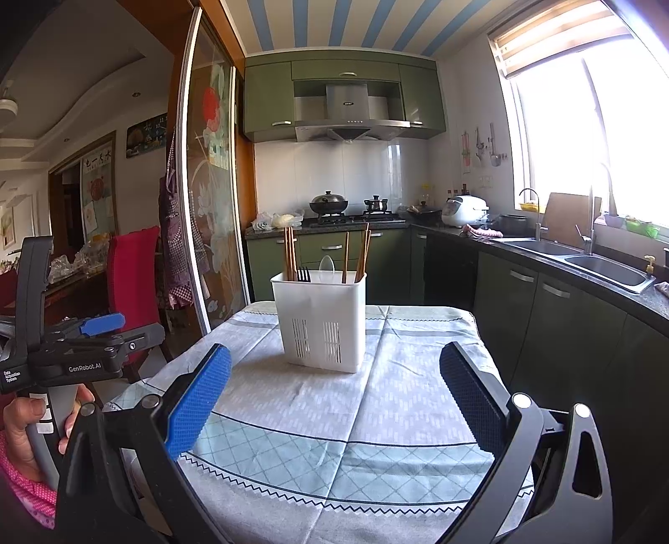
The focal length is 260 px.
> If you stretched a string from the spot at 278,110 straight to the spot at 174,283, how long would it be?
5.0 feet
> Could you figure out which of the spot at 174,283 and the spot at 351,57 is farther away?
the spot at 351,57
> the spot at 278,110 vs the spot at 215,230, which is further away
the spot at 278,110
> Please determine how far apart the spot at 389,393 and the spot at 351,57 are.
7.9 feet
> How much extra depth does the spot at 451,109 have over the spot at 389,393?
4.6 feet
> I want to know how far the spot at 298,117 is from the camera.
6.8 feet
